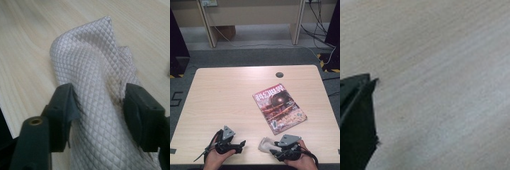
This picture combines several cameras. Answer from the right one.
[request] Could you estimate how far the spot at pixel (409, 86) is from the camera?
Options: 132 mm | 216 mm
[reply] 132 mm
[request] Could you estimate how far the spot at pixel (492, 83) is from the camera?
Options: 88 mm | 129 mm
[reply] 129 mm
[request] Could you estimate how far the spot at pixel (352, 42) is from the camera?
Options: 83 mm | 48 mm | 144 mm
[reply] 144 mm
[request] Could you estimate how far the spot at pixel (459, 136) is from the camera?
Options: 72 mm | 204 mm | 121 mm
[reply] 121 mm
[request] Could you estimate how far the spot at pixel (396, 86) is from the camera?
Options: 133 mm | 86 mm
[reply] 133 mm
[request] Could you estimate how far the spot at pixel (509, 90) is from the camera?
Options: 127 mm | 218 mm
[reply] 127 mm
